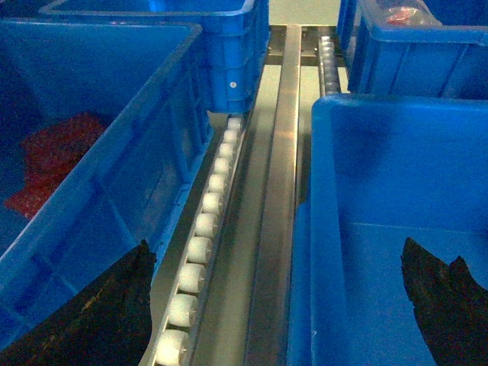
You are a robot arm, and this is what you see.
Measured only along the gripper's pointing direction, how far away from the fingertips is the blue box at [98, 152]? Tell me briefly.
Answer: 0.124 m more.
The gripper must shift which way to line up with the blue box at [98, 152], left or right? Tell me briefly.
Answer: My answer: left.
